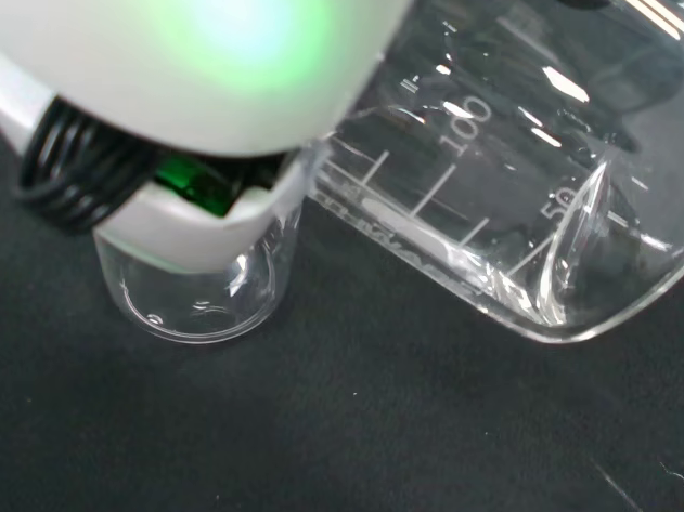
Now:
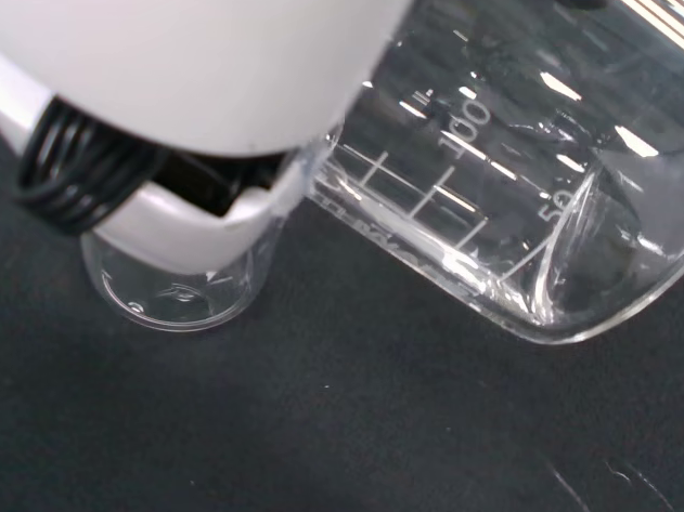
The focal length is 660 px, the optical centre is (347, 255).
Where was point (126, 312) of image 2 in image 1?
[147, 326]
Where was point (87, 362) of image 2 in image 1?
[108, 377]
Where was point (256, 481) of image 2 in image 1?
[284, 493]
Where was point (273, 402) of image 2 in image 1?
[299, 411]
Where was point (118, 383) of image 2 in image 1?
[140, 398]
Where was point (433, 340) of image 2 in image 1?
[464, 342]
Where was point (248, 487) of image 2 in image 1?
[276, 500]
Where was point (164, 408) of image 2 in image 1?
[187, 421]
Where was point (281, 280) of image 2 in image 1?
[303, 289]
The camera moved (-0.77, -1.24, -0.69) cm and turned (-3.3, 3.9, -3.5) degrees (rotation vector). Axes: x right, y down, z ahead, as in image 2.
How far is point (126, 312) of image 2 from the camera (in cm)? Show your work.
In image 1: (147, 326)
Lens distortion: small
Without the rotation = (147, 326) rotated by (3.3, -3.9, 3.5) degrees = (95, 275)
Parallax in y = 275 - 312 = -37 px
Pixels from centre = 275 - 255 = 20 px
Depth = (focal length * move down - pixels from centre * move ahead) / parallax = (660 * (-1.24) - 20 * (-0.69)) / (-37) = (-818.4 - (-13.8)) / (-37) = -804.6 / (-37) = 21.7 cm
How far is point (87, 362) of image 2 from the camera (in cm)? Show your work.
In image 1: (108, 377)
Lens distortion: small
Without the rotation = (108, 377) rotated by (3.3, -3.9, 3.5) degrees = (52, 324)
Parallax in y = 324 - 362 = -38 px
Pixels from centre = 324 - 255 = 69 px
Depth = (focal length * move down - pixels from centre * move ahead) / parallax = (660 * (-1.24) - 69 * (-0.69)) / (-38) = (-818.4 - (-47.61)) / (-38) = -770.79 / (-38) = 20.3 cm
